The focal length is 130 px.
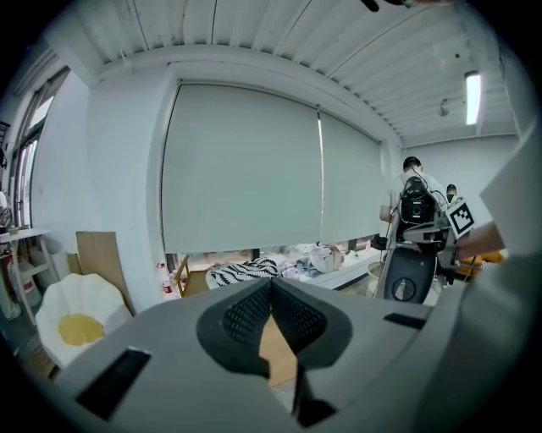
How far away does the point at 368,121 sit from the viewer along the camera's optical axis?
150.5cm

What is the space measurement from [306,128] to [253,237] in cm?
141.8

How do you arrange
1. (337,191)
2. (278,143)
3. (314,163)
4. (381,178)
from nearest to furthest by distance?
(278,143)
(314,163)
(337,191)
(381,178)

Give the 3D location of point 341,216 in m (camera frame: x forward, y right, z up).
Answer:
(1.651, 1.006, -0.012)

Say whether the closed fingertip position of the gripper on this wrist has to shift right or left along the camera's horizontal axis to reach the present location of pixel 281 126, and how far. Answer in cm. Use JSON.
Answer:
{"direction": "right", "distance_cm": 12.4}

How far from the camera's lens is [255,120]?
1143mm

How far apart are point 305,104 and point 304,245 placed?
1854 millimetres

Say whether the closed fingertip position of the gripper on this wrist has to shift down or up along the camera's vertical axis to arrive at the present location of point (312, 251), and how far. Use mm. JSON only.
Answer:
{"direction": "down", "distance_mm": 378}

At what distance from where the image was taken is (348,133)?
1.596 m

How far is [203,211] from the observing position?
1081 mm

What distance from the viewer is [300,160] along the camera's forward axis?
135.2cm

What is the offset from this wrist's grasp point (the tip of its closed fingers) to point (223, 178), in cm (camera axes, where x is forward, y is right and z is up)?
(100.2, -43.3, 39.6)

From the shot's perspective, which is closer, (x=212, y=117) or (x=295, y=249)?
(x=212, y=117)

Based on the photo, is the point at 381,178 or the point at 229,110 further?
the point at 381,178

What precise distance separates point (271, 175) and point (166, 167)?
1.004 m

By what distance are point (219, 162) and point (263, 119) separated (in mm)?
671

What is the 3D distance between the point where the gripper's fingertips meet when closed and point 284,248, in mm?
1696

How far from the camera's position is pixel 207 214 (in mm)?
1094

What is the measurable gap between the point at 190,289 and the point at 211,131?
1328 mm

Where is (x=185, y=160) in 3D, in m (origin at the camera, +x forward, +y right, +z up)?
(0.980, -0.762, 0.506)

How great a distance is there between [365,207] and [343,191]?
638mm

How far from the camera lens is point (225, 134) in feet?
3.512

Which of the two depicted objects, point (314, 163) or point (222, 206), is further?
point (314, 163)

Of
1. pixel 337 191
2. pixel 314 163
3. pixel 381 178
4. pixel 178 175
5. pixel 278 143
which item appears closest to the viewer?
pixel 178 175

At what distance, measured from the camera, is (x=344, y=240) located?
5.652ft

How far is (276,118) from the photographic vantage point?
1.213 m

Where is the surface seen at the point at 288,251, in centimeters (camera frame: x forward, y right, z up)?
(175.9, 26.4, -50.3)
